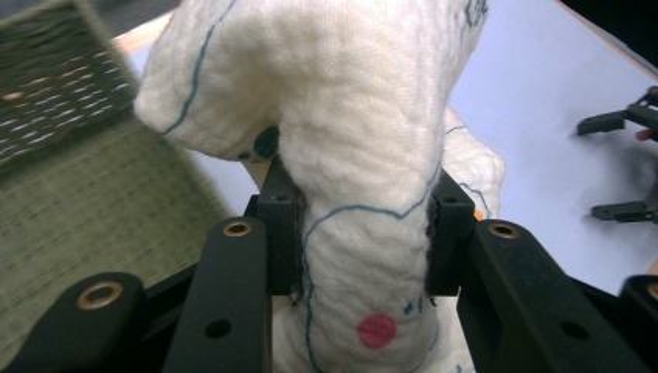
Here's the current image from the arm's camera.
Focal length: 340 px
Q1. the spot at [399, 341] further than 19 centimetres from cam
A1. No

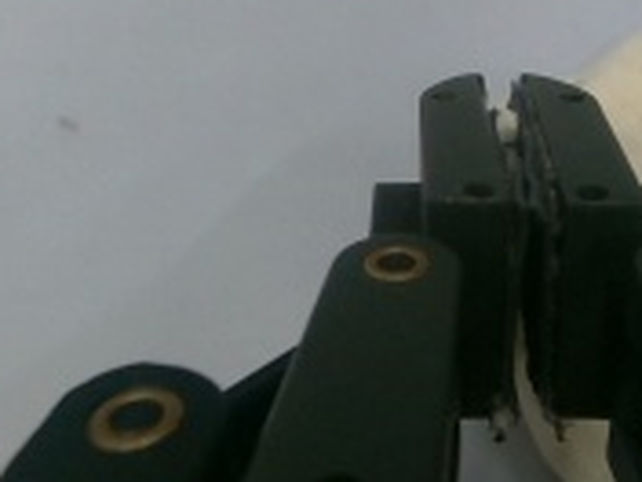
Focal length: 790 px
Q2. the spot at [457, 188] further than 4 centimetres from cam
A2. Yes

